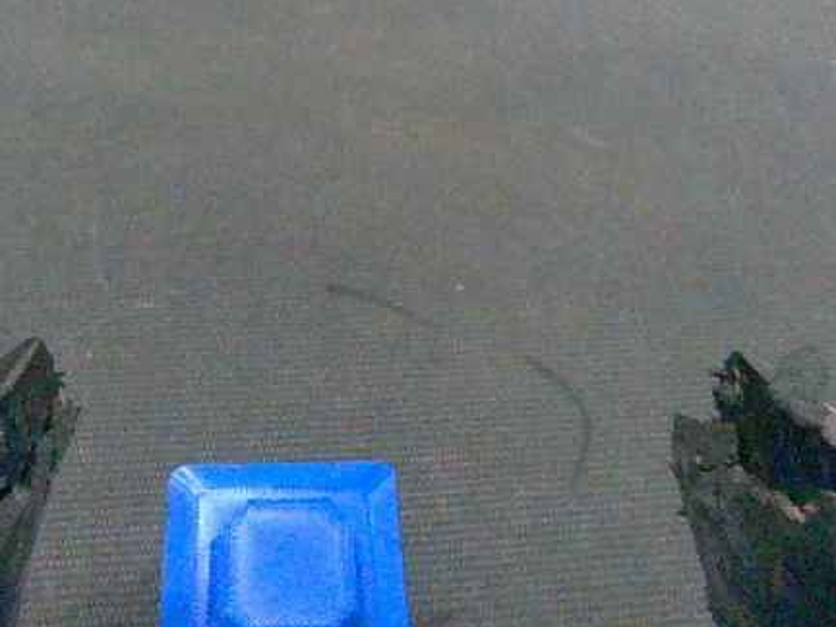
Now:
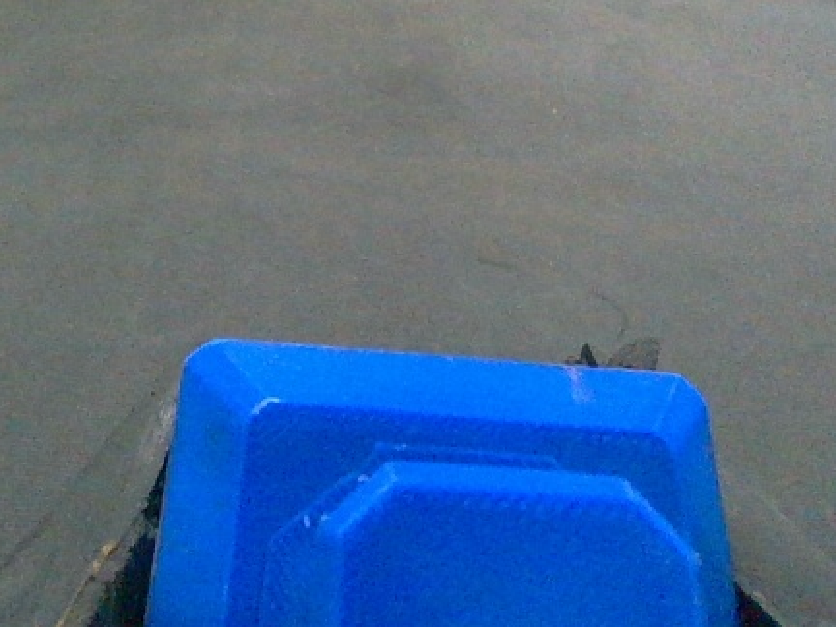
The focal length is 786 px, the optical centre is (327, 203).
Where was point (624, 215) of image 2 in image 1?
[589, 159]
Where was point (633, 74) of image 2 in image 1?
out of view
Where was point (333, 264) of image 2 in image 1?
[49, 317]
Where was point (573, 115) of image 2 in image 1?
out of view
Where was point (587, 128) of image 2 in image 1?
out of view
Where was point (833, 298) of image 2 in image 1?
out of view
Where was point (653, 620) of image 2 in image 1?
on the gripper
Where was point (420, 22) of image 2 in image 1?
out of view
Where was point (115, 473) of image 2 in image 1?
on the gripper
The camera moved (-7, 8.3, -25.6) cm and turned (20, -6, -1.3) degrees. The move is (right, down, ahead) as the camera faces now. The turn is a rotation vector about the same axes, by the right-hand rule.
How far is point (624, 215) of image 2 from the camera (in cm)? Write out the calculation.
In image 1: (589, 159)
Lens distortion: small
Corrected for the turn = (589, 159) rotated by (-20, 6, 1.3) degrees = (697, 452)
Shift in y = 452 - 215 = 237 px
Pixels from centre = 452 - 203 = 249 px
Depth = (focal length * move down - pixels from centre * move ahead) / shift = (786 * 8.3 - 249 * (-25.6)) / 237 = (6523.8 - (-6374.4)) / 237 = 12898.2 / 237 = 54.4 cm
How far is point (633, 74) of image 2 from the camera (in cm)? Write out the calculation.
In image 1: out of view, so can't triangulate
Depth ≈ 78.5 cm
